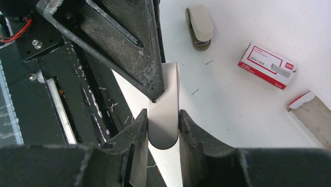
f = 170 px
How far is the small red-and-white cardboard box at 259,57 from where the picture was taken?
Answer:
Estimated at 22.5 cm.
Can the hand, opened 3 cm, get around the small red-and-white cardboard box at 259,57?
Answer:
No.
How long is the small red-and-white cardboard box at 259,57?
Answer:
It comes to about 6.9 cm.
